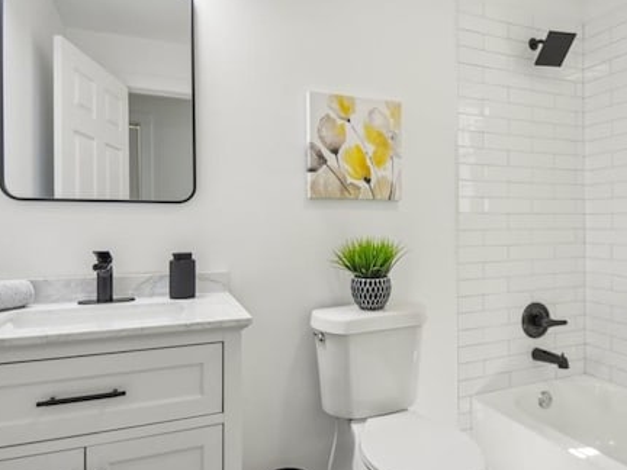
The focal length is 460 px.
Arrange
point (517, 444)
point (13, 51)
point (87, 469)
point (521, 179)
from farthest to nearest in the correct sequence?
point (521, 179) → point (517, 444) → point (13, 51) → point (87, 469)

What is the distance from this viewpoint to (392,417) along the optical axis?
165 cm

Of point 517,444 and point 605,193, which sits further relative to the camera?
point 605,193

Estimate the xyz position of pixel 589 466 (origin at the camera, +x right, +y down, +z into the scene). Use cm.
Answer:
(99, 83, 160)

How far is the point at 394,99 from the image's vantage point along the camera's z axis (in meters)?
2.05

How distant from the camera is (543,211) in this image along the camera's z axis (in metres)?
2.35

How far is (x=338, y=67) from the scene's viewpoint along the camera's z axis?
195cm

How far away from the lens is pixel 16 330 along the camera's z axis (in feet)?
3.89

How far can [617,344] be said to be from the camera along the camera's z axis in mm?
2283

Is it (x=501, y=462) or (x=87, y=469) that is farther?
(x=501, y=462)

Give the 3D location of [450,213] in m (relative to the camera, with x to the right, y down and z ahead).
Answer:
(0.65, -0.10, 2.15)

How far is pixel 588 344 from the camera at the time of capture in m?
2.45

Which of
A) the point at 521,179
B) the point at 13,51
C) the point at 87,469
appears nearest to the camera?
the point at 87,469

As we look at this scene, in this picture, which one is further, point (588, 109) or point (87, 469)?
point (588, 109)

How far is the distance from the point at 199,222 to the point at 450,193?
3.80 feet

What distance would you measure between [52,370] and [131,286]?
0.54 metres

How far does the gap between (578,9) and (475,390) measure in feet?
6.99

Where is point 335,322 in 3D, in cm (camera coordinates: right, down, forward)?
(9, 32, 168)

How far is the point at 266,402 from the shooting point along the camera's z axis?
1.83 metres

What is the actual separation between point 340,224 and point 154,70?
921 millimetres

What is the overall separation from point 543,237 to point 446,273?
0.64 meters

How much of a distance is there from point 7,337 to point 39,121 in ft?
2.64

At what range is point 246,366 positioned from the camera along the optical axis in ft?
5.92
